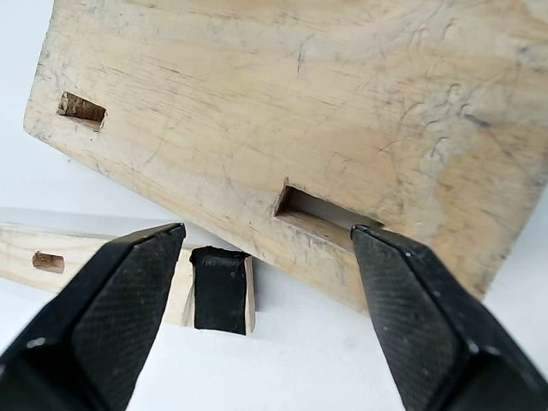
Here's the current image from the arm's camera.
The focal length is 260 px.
1. How far away from the viewer does point (330,21) sit?
3.9 inches
2. How far away from the viewer does point (398,204) sit?
3.6 inches
3. How far away from the viewer does point (353,69) sit?
3.8 inches
4. How far away from the viewer does point (155,101) sit?
4.7 inches
5. How far away from the viewer does point (251,328) sit?
4.9 inches
